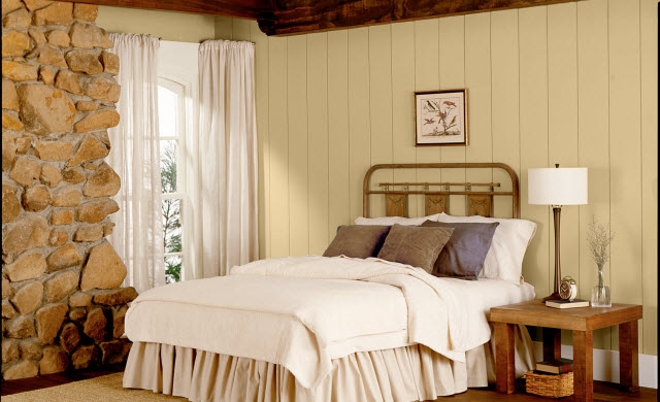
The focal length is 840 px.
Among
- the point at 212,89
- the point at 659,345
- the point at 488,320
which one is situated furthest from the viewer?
the point at 212,89

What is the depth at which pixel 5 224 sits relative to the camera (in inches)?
203

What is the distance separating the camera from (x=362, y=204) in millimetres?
6309

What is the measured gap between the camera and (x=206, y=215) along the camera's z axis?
6883 mm

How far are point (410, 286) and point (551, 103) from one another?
1694 mm

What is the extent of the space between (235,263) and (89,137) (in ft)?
5.89

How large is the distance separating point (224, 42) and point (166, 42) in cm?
48

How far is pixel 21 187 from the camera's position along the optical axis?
523cm

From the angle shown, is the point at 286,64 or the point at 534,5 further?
the point at 286,64

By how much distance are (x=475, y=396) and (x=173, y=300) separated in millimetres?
1770

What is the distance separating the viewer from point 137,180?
624 cm

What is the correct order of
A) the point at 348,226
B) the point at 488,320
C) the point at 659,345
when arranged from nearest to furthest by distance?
the point at 659,345 → the point at 488,320 → the point at 348,226

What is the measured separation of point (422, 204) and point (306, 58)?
1564mm

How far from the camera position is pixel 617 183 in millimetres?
5027

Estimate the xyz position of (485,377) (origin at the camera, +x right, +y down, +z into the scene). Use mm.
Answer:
(909, 1036, 4891)

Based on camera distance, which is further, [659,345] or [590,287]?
[590,287]

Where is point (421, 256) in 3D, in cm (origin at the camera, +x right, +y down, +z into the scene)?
(56, 34, 508)

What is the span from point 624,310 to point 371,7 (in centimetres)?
269

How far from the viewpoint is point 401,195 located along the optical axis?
6035 mm

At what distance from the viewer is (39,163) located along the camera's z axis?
532 cm

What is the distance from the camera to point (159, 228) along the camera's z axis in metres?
6.38

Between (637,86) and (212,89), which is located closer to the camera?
(637,86)

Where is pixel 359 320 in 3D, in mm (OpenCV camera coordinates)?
(145, 589, 4133)
